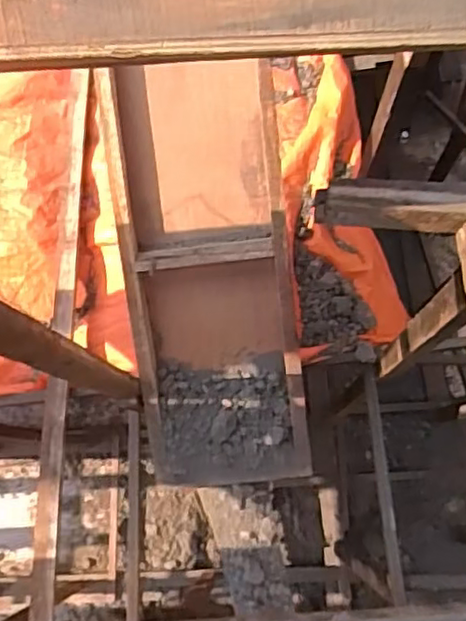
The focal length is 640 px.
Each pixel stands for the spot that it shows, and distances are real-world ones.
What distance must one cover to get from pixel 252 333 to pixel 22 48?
45.52 inches

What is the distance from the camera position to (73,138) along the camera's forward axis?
200.0 cm

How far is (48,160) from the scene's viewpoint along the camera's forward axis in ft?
6.74

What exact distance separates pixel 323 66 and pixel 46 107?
3.034 ft

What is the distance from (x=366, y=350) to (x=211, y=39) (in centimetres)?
140.0

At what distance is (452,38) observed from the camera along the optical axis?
1.697ft

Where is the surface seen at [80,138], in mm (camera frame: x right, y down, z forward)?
(-482, -542, 1989)

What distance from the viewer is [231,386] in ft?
5.46

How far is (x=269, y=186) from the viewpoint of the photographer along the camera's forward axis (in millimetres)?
1505

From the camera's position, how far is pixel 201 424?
5.479 feet

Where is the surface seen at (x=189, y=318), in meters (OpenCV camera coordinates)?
(-0.108, 0.017, 1.617)

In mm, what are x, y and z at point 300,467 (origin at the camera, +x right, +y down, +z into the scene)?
(170, 389, 1669)

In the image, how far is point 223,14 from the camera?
508mm

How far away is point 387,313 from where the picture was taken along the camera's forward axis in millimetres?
1876

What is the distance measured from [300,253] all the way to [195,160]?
506 mm

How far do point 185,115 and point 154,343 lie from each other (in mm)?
567

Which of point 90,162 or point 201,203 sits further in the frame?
point 90,162

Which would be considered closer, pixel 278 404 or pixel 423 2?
pixel 423 2

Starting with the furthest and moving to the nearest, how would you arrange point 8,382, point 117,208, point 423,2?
point 8,382 → point 117,208 → point 423,2

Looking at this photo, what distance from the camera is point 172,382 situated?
1669 millimetres

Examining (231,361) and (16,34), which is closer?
(16,34)

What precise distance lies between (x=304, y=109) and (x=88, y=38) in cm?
160.9

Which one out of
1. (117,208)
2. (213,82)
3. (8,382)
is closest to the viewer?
(213,82)
